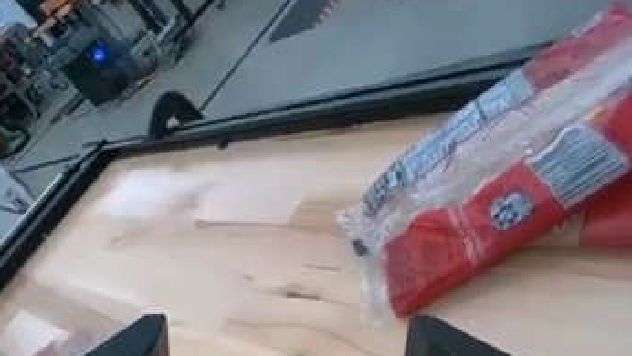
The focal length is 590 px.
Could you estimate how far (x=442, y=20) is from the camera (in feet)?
8.472

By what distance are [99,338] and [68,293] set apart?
125mm

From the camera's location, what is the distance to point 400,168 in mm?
341

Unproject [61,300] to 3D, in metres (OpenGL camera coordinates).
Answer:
(-0.244, -0.116, -0.536)

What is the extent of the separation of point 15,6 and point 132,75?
1160mm

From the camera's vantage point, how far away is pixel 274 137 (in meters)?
0.525

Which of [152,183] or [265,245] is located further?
[152,183]

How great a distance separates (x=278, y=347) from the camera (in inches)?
12.29

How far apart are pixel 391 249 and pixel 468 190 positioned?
1.80 inches

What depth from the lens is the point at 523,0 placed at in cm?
235.4

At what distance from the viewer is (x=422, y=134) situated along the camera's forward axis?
1.291 ft

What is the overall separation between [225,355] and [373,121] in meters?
0.201

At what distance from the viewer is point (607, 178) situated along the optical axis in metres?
0.250

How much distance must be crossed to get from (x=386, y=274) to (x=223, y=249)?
0.168 meters

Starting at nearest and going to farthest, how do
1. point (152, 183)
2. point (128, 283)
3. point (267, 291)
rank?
point (267, 291) < point (128, 283) < point (152, 183)

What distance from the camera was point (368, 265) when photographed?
323 mm

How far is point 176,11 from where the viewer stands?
4.709 meters

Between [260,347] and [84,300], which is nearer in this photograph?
[260,347]

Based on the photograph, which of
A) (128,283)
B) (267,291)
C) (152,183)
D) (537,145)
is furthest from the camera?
(152,183)

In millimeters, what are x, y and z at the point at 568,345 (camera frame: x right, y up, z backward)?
(92, -63, -227)

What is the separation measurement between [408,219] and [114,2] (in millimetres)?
4729

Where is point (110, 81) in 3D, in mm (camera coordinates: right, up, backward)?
(-1579, 742, -4501)

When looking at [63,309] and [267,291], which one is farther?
[63,309]
